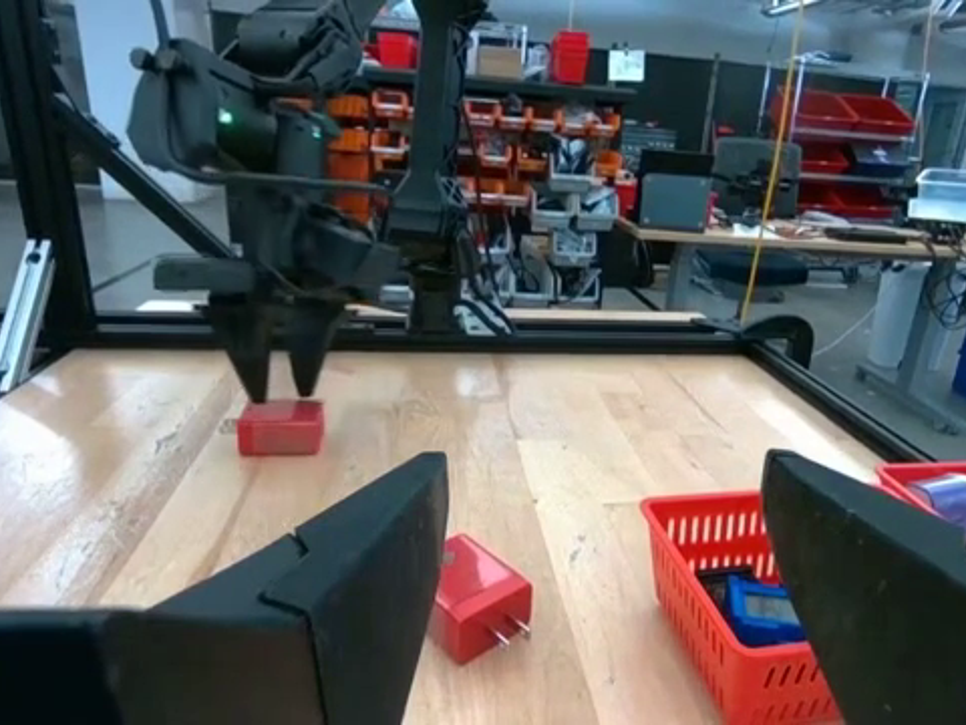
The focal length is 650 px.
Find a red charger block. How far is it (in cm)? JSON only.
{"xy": [481, 613], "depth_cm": 30.6}
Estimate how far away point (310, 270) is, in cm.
46.5
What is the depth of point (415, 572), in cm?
8.6
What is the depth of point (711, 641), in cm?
28.9
